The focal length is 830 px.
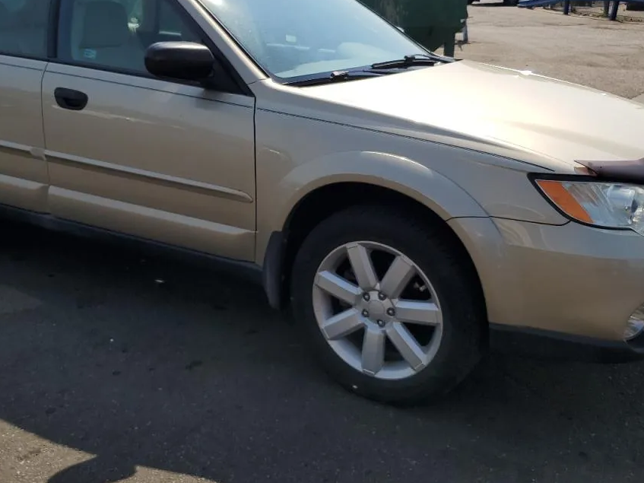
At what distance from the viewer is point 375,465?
2.92 meters

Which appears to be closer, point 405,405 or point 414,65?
point 405,405

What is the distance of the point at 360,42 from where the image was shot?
406 centimetres

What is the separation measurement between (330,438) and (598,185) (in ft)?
4.27

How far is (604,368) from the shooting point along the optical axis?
3.65 m

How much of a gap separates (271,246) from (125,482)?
108 centimetres

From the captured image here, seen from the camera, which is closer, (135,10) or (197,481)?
(197,481)

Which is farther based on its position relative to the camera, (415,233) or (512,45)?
(512,45)

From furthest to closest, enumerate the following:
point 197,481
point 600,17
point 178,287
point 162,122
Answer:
point 600,17 → point 178,287 → point 162,122 → point 197,481

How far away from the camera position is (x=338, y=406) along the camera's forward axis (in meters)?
3.28

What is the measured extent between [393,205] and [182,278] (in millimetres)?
1787

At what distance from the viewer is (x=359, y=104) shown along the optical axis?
3.19 m

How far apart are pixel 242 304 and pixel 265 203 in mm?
1010

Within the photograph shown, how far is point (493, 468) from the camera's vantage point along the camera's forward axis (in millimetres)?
2926

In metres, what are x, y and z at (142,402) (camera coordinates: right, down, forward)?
(-0.71, 0.63, 3.29)

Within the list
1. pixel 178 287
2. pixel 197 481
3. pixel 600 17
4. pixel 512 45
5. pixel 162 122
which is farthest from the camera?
pixel 600 17

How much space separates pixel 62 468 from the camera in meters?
2.87

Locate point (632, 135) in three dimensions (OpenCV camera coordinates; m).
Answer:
(1.16, -0.40, 3.14)

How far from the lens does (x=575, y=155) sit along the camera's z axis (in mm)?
2860

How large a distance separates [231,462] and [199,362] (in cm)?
77

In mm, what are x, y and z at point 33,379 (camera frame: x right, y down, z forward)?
(-1202, 576, 3457)

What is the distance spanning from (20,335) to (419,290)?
191 centimetres

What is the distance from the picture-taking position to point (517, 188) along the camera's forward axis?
2.83 m
